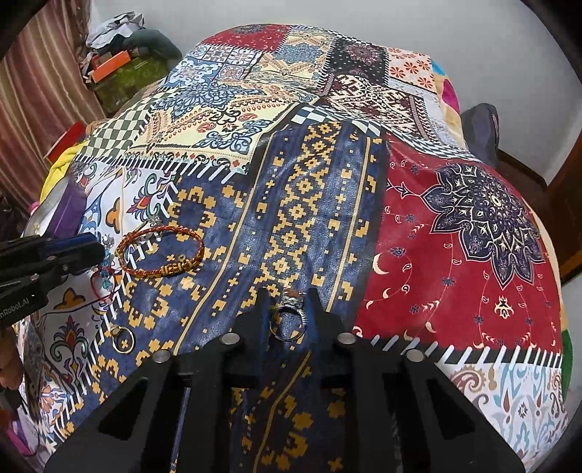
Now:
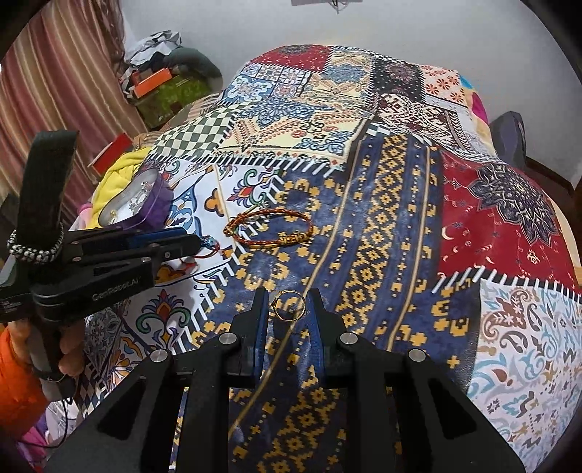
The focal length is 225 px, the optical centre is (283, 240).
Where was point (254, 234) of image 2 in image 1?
[141, 258]
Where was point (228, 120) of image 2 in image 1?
[145, 113]
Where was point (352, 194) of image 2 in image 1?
[255, 204]
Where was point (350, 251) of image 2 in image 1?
[242, 285]
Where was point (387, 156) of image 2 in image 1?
[308, 152]
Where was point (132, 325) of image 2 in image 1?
[48, 353]
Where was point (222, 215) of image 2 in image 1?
[118, 231]
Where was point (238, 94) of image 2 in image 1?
[180, 78]
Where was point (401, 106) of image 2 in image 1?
[358, 89]
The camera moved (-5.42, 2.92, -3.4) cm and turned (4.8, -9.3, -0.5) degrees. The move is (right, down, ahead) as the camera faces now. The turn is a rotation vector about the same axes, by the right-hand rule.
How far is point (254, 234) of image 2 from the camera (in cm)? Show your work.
Same point in image 1: (141, 258)
Lens distortion: too large to triangulate
Estimated depth ≈ 18.4 cm
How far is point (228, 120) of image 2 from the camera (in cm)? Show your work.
Same point in image 1: (145, 113)
Lens distortion: too large to triangulate
Estimated depth ≈ 27.4 cm
